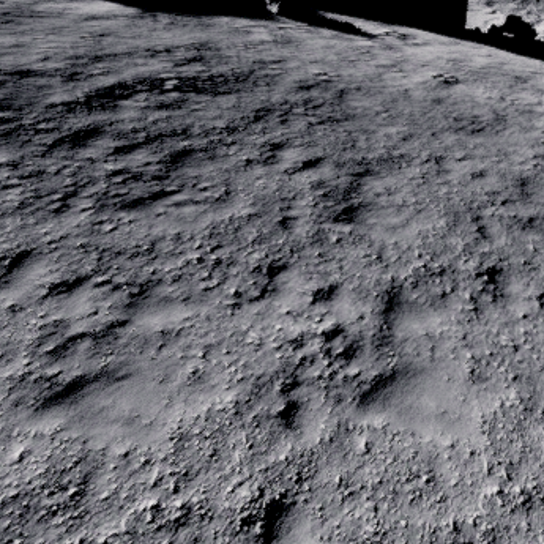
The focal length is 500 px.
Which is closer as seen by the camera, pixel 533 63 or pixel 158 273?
pixel 158 273

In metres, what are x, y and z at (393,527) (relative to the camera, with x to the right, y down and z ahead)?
(1.44, 2.91, 5.98)

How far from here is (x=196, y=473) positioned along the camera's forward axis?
6433mm

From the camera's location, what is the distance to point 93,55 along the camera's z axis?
1468 cm

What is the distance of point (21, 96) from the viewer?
499 inches

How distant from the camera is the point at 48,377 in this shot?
735 cm

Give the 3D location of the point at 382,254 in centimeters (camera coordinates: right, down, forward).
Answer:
(213, -35, 940)

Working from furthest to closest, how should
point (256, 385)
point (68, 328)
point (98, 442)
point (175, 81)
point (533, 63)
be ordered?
point (533, 63)
point (175, 81)
point (68, 328)
point (256, 385)
point (98, 442)

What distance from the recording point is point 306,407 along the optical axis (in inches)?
279

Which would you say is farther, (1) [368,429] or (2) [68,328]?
(2) [68,328]

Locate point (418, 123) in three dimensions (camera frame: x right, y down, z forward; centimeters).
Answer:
(414, -419, 1343)

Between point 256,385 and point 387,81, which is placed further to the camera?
point 387,81

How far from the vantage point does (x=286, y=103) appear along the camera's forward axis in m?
13.7

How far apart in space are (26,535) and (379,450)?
4.01 metres

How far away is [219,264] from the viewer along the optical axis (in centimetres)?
903

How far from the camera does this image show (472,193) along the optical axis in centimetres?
1107

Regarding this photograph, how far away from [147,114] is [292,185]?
14.4 ft

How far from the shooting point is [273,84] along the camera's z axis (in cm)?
1446

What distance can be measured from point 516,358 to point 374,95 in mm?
9576

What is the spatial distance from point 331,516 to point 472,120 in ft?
38.9

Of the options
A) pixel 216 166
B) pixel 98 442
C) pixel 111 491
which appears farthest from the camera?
pixel 216 166

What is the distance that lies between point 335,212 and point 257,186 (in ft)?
5.77

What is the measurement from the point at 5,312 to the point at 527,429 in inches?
303
